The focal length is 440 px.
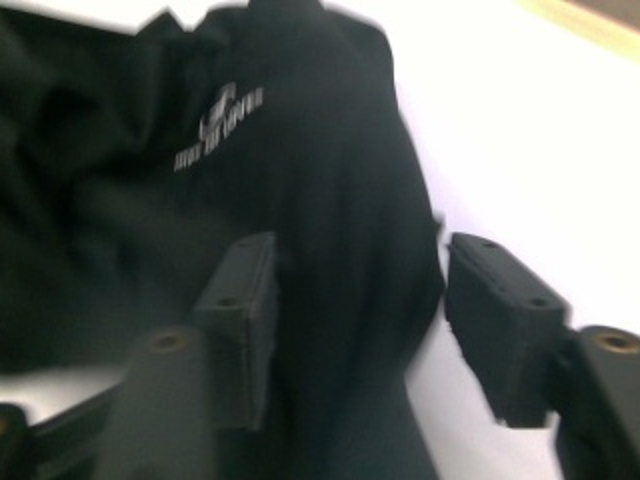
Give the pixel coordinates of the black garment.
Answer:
[203,201]

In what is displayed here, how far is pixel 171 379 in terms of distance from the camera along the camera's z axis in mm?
60

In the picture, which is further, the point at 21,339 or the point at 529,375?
the point at 21,339

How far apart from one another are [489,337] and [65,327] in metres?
0.15

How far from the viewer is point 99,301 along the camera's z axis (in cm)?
16.5

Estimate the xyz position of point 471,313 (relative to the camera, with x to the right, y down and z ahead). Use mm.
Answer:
(30, 15, 86)

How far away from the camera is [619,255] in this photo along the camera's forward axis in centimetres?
18.8

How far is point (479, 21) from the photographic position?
298 mm

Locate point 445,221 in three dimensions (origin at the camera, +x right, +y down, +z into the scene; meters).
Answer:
(0.055, -0.008, 0.192)

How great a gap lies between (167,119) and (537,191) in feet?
0.62

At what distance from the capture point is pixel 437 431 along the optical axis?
0.427ft

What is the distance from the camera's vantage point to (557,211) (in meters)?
0.20

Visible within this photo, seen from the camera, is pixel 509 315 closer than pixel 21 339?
Yes

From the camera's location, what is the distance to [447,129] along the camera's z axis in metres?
0.23

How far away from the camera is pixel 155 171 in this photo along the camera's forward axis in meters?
0.21

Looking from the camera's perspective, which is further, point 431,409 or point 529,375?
point 431,409

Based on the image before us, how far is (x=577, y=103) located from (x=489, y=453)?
0.691 ft

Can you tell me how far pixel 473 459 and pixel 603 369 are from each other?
0.09 meters
